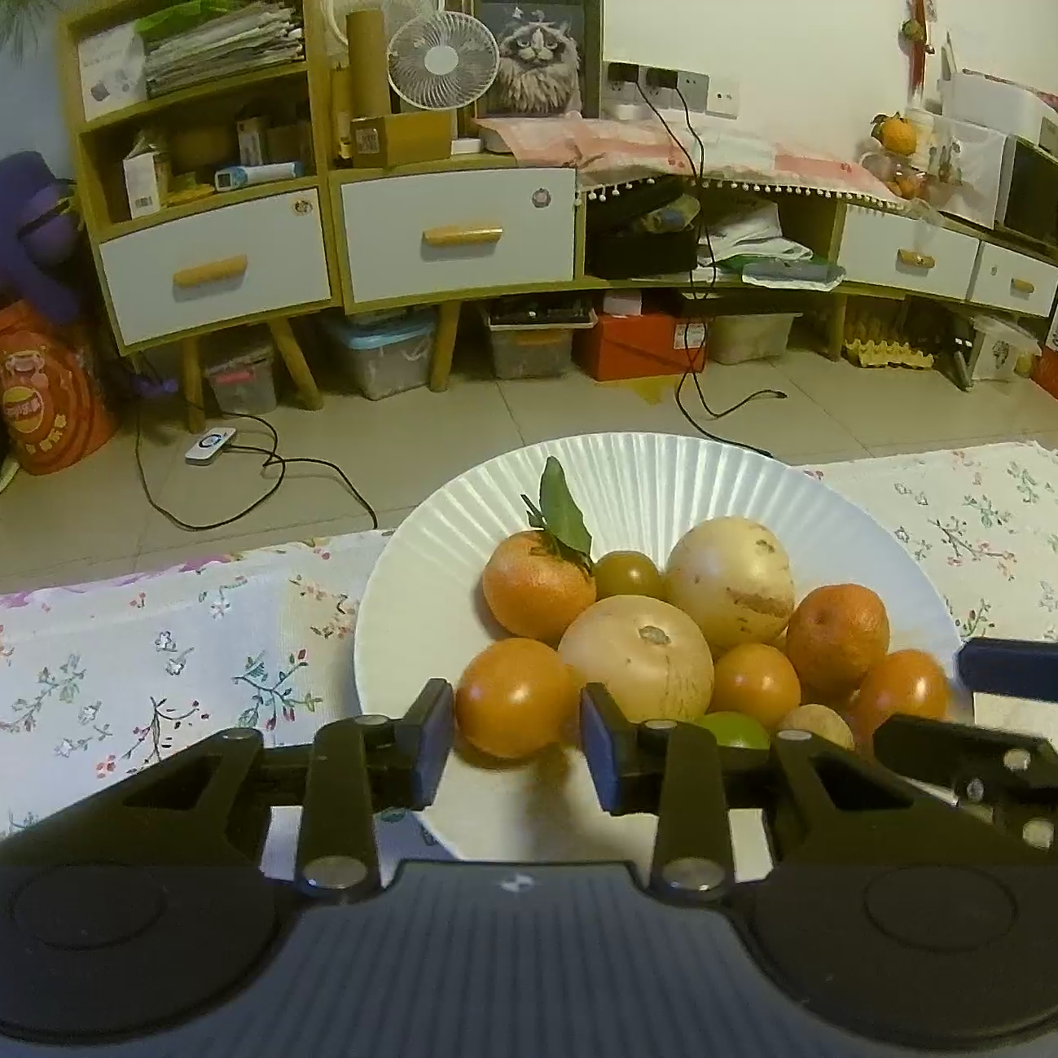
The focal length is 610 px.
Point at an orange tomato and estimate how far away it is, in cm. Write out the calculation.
Position in the image: (514, 695)
Edge pixels: (507, 760), (526, 638)
Apparent span = √((526 − 507)² + (760 − 638)²) = 123 px
Physical span ≈ 3.3 cm
Depth = focal length × physical span ÷ apparent span = 610 × 3.3 ÷ 123 = 16.4 cm
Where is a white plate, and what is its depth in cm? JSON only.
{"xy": [452, 520], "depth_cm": 22.7}
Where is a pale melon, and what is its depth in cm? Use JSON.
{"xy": [635, 660], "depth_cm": 17.1}
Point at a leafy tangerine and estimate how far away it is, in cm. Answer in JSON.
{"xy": [538, 582], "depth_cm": 19.4}
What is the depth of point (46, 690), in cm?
20.1
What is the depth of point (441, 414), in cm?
99.2
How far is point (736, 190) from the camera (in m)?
0.907
